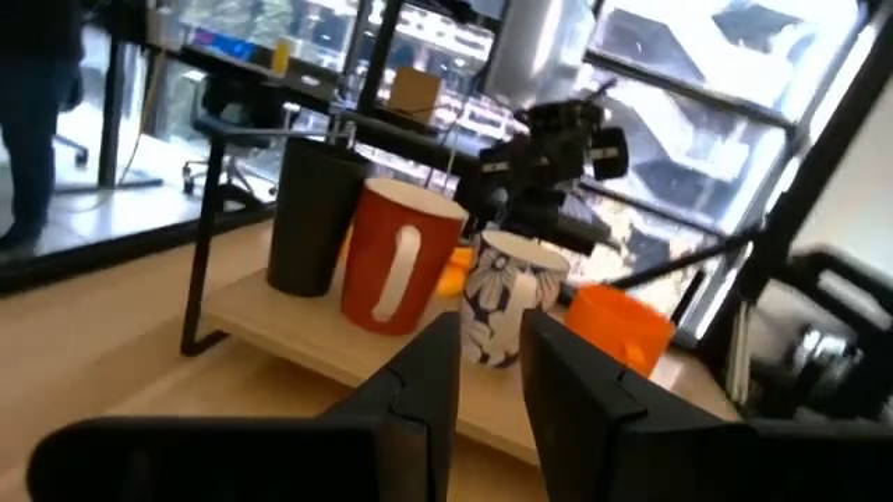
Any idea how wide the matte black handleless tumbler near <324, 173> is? 2.4 inches
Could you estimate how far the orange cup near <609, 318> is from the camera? 14.8 inches
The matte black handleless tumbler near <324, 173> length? 5.6 inches
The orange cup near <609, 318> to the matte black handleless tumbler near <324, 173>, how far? 10.3 inches
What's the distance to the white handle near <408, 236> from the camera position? 13.2 inches
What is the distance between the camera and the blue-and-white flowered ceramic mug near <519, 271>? 14.1 inches
